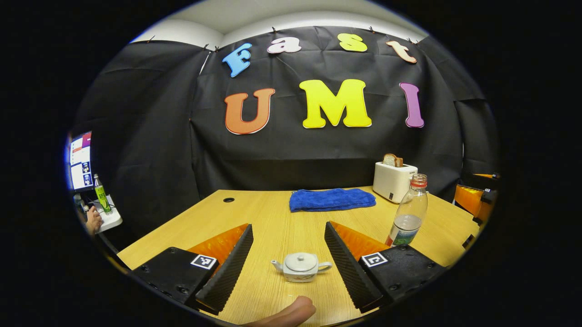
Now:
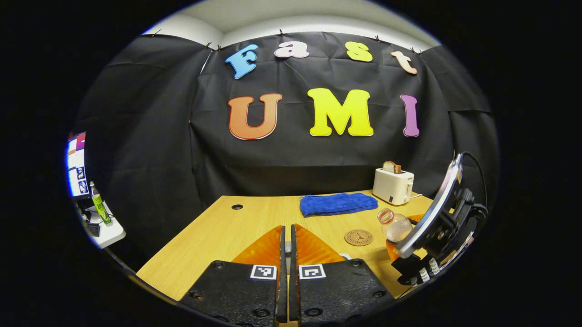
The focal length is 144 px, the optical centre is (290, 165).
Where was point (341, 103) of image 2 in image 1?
[334, 94]
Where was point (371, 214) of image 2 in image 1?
[365, 212]
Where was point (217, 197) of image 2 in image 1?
[214, 191]
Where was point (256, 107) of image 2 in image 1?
[250, 103]
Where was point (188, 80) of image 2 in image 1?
[187, 81]
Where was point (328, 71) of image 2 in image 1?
[320, 63]
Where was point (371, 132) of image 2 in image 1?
[369, 123]
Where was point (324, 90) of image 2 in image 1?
[317, 82]
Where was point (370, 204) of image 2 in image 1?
[366, 201]
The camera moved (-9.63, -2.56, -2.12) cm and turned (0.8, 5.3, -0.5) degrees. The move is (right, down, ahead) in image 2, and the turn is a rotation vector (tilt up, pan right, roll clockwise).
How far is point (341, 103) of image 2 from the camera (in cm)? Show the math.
Match in image 1: (334, 94)
Lens distortion: too large to triangulate
Depth ~ 65.9 cm
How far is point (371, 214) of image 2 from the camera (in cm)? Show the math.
Match in image 1: (365, 212)
Lens distortion: too large to triangulate
Depth ~ 47.6 cm
